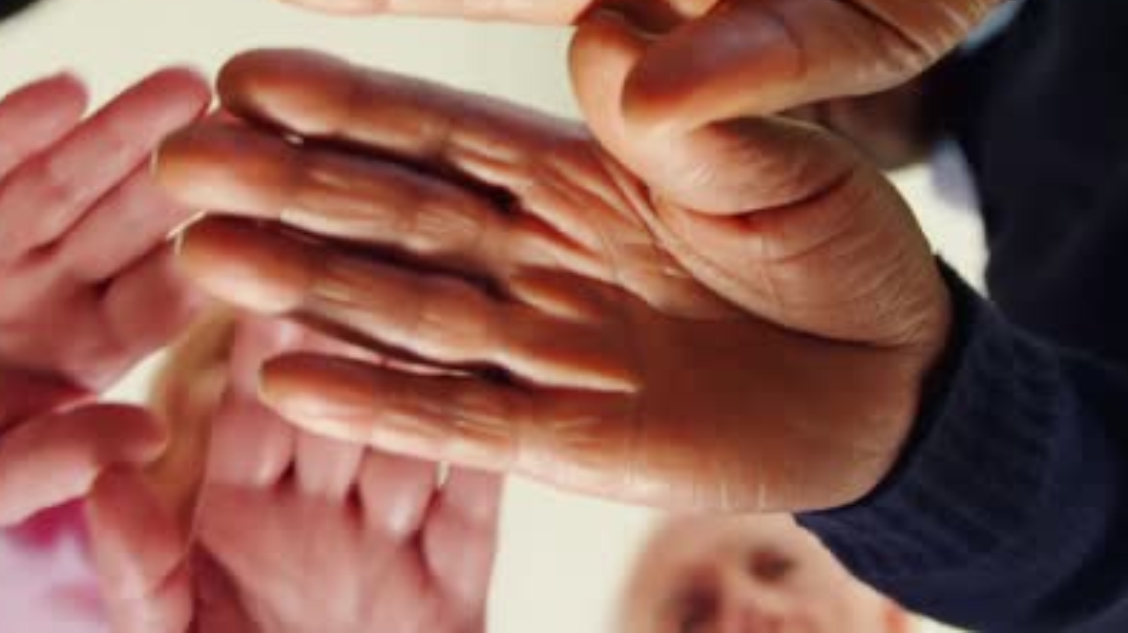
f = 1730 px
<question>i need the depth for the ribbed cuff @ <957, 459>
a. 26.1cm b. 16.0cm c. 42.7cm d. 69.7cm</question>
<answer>c. 42.7cm</answer>
